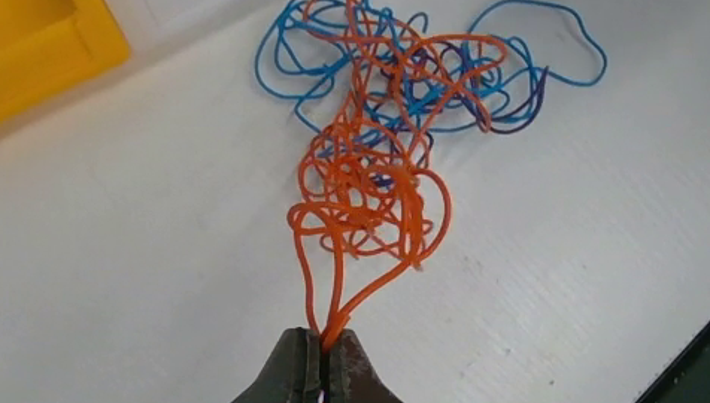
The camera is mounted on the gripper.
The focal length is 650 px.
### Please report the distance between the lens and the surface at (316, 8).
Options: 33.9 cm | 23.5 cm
33.9 cm

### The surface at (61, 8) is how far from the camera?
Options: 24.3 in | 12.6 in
12.6 in

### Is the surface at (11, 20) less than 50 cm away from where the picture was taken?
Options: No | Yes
Yes

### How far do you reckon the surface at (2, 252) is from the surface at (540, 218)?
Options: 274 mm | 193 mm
274 mm

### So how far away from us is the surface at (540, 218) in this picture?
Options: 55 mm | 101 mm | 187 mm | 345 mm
345 mm

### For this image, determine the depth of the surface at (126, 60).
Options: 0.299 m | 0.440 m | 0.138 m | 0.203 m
0.299 m

